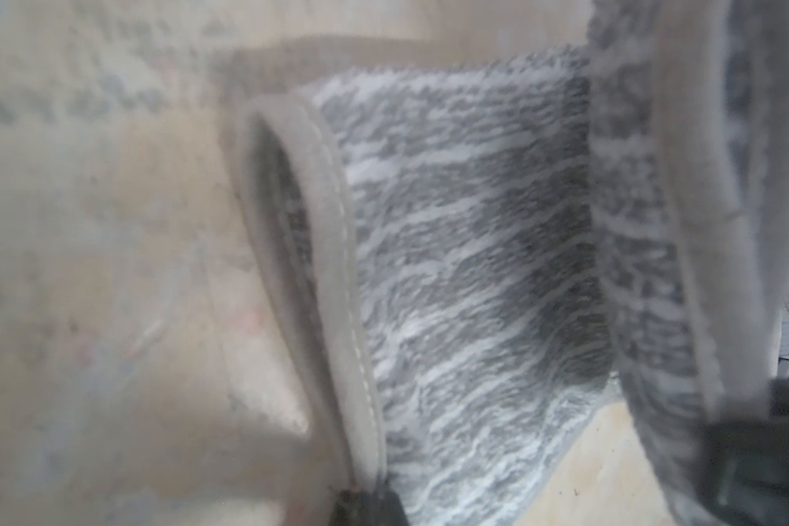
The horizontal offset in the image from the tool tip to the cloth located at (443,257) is 21 millimeters to the right.
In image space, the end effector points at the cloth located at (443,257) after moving up.
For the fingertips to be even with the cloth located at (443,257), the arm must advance 18 millimeters.
